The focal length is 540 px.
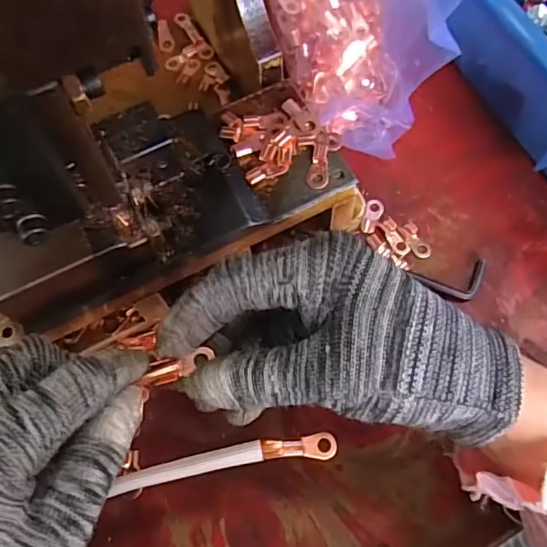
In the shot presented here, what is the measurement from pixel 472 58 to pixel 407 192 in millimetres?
103

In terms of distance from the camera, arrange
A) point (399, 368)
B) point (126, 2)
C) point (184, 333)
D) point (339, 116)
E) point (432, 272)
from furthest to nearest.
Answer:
point (339, 116)
point (432, 272)
point (184, 333)
point (399, 368)
point (126, 2)

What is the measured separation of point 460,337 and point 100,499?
5.69 inches

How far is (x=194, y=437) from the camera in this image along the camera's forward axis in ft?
1.022

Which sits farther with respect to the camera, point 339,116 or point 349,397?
point 339,116

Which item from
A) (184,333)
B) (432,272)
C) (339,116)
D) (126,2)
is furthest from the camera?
(339,116)

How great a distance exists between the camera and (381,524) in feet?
0.951

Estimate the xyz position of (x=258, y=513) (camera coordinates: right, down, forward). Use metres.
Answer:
(-0.008, 0.130, 0.294)

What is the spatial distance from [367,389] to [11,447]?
122mm

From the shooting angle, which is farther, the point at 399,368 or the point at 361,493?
the point at 361,493

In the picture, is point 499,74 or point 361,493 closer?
point 361,493

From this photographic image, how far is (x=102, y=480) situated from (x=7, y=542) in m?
0.035

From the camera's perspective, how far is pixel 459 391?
0.642ft

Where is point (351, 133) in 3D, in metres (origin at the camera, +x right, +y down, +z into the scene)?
(0.054, -0.097, 0.377)

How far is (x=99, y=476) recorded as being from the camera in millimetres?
197

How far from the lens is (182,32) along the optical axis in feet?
1.330

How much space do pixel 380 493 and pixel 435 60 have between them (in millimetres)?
235

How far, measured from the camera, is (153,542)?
0.290 m

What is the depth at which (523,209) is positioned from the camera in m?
0.358

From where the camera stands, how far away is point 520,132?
364 millimetres

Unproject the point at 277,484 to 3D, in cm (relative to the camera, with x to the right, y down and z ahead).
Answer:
(0.2, 11.7, 29.9)

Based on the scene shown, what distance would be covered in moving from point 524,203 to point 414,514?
209 mm

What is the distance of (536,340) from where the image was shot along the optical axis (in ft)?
1.062
